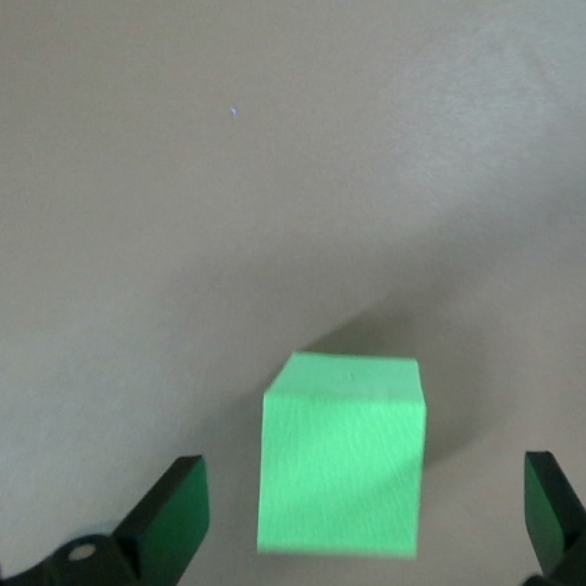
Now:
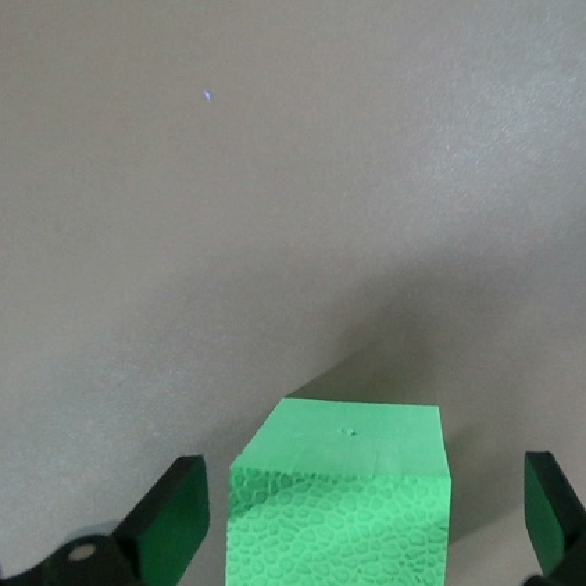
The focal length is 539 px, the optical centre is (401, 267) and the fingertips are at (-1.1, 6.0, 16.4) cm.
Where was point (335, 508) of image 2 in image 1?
[341, 430]
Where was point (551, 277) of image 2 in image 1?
[507, 258]
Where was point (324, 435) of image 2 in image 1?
[329, 377]
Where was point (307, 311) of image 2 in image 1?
[313, 286]
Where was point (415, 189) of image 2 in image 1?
[400, 188]
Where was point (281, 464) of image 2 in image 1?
[300, 396]
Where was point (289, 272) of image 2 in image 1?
[299, 255]
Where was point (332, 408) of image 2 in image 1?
[334, 360]
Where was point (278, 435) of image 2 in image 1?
[295, 377]
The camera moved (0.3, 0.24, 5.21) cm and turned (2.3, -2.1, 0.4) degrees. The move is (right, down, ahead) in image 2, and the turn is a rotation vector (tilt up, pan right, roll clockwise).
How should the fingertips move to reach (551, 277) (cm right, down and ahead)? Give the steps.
Match in image 1: (507, 258)
Lens distortion: small, but the point shifts too little to triangulate reliably
Depth ≈ 19.9 cm
Right of the camera = (x - centre x) · depth / focal length = (551 - 401) · 19.9 / 539 = 5.5 cm
Down from the camera = (y - centre y) · depth / focal length = (277 - 267) · 19.9 / 539 = 0.4 cm
Offset = (right, down, depth) - fingertips = (5.5, 0.4, 19.9) - (-1.1, 6.0, 16.4) = (6.6, -5.6, 3.5) cm
If I closed now, would that point be between the fingertips? no
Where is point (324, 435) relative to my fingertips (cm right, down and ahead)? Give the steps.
Match in image 1: (329, 377)
Lens distortion: small
Corrected for the turn = (329, 377) rotated by (-2.3, 2.1, -0.4) degrees = (349, 400)
Shift in y = 400 - 435 = -35 px
Pixels from centre = 400 - 267 = 133 px
Depth = (focal length · move down - pixels from centre · move ahead) / shift = (539 · 0.24 - 133 · 5.21) / (-35) = (129.36 - 692.93) / (-35) = -563.57 / (-35) = 16.1 cm
Right of the camera = (x - centre x) · depth / focal length = (324 - 401) · 16.1 / 539 = -2.3 cm
Down from the camera = (y - centre y) · depth / focal length = (435 - 267) · 16.1 / 539 = 5.0 cm
Offset = (right, down, depth) - fingertips = (-2.3, 5.0, 16.1) - (-1.1, 6.0, 16.4) = (-1.2, -1.0, -0.3) cm
If I closed now, would that point be between the fingertips? yes
